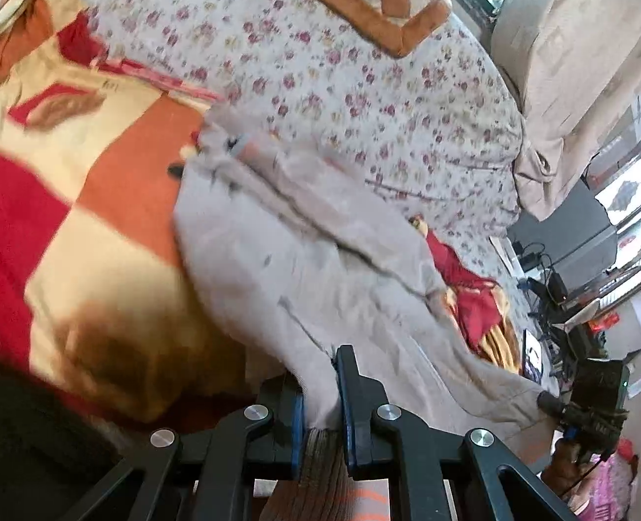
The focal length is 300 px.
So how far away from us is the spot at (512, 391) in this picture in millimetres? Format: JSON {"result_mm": 247}
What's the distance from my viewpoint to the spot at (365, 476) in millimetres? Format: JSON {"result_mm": 64}
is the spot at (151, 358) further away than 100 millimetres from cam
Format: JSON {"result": true}
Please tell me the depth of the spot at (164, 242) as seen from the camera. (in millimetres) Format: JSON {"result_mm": 242}
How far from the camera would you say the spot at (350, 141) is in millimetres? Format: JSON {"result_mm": 597}
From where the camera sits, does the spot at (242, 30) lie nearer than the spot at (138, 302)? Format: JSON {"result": false}
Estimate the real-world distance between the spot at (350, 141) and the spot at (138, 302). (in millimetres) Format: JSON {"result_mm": 524}
